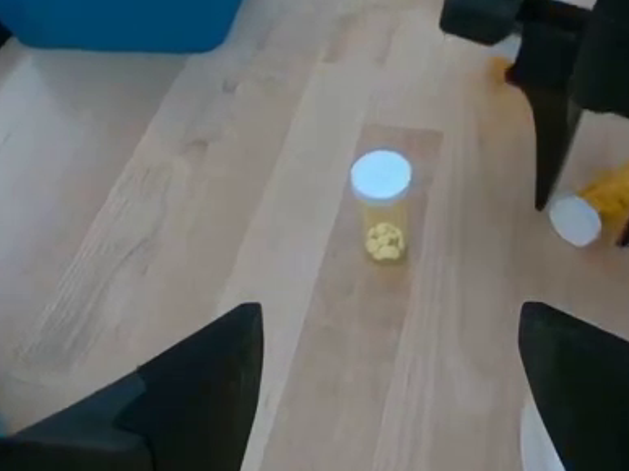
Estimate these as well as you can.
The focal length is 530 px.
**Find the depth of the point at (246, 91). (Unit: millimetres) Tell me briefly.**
The point at (246, 91) appears at a camera distance of 352mm.

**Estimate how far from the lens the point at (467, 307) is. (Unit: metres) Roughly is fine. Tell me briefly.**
In this image, the depth of the point at (467, 307) is roughly 0.25m.

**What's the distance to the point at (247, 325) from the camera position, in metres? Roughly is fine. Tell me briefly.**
The z-distance from the camera to the point at (247, 325) is 0.10m.

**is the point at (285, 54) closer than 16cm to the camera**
No

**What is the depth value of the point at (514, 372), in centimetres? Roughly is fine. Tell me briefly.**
The point at (514, 372) appears at a camera distance of 23cm.

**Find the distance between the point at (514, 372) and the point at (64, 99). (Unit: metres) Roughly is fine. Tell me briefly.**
Measured in 3D, the distance from the point at (514, 372) to the point at (64, 99) is 0.34m.

